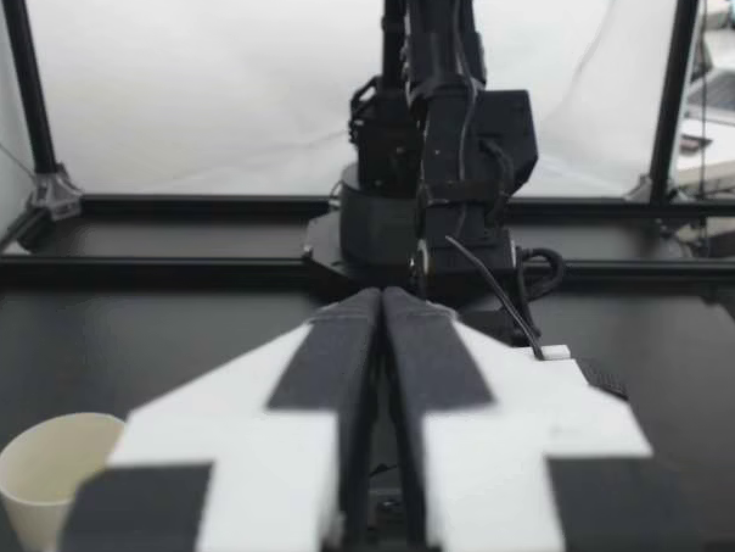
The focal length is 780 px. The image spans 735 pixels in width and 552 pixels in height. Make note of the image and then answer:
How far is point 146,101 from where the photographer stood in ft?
2.653

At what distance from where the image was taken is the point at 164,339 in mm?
590

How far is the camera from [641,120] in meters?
0.806

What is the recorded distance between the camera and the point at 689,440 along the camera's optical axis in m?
0.488

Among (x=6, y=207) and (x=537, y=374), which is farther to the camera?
(x=6, y=207)

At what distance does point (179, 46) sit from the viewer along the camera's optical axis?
0.793 meters

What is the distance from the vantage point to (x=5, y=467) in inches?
16.38

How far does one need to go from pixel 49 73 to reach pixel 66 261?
222 millimetres

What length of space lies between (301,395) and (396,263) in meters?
0.564

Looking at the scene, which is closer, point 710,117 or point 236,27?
point 236,27

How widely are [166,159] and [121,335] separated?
0.296 meters

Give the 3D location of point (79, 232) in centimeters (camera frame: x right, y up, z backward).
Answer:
(-27.2, 4.2, -74.3)

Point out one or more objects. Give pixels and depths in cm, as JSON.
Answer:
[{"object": "cup", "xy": [45, 478], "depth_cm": 43.7}]

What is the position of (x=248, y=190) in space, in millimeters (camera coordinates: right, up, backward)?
(-132, 95, -866)

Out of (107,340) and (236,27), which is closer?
(107,340)

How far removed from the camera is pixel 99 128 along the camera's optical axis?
80.9cm

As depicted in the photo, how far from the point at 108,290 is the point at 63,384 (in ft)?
0.437

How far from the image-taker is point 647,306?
63.8cm
